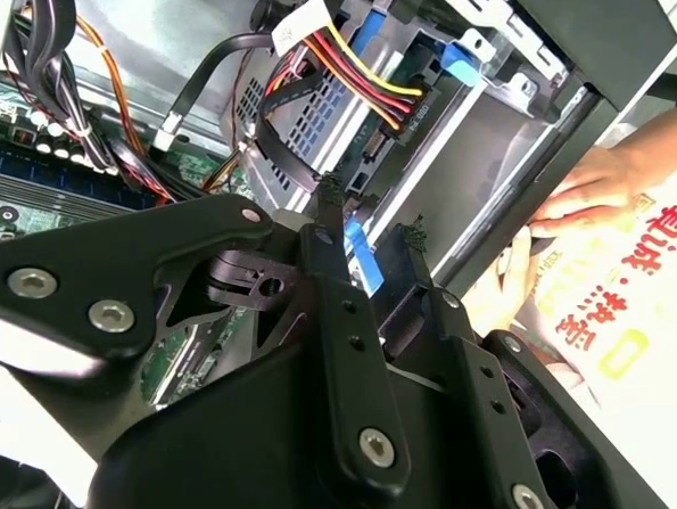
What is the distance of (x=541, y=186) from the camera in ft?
0.71

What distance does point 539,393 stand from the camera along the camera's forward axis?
104 mm

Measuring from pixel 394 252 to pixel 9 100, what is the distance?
0.23 metres

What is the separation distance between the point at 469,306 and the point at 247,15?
0.38m

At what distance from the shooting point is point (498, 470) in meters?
0.07

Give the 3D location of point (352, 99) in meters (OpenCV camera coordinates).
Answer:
(0.006, -0.065, 0.189)

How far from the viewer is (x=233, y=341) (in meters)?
0.42

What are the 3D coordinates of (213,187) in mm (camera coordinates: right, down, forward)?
(-74, -40, 264)

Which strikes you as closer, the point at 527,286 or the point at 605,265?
the point at 527,286

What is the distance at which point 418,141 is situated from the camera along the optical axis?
19.7 centimetres

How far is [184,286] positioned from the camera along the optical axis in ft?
0.34

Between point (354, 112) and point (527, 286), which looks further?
point (527, 286)

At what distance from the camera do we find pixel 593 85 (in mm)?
193

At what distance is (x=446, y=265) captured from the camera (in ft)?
0.77

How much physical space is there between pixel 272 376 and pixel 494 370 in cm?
4.8

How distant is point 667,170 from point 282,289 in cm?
59.1

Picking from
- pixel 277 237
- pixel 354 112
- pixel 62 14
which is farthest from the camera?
pixel 354 112

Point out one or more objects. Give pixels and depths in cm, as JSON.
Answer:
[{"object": "black connector", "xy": [403, 111], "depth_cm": 17.7}, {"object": "perforated cage", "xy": [332, 105], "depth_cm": 20.1}]
